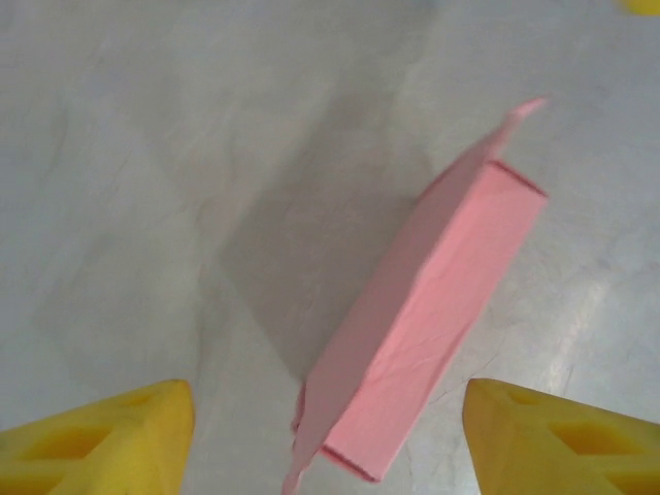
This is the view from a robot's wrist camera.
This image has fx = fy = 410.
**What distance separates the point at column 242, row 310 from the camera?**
It's 11.1 inches away.

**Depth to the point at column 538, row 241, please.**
The depth is 11.2 inches.

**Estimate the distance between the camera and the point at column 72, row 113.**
The camera is 12.2 inches from the point at column 72, row 113.

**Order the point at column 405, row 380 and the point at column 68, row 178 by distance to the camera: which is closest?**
It looks like the point at column 405, row 380 is nearer.

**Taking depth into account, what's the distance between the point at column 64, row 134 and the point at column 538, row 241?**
Around 14.2 inches, point to point.

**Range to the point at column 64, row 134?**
That's 12.1 inches.

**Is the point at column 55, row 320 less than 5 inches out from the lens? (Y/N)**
N

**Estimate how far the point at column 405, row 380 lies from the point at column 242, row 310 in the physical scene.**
It comes to 5.6 inches.

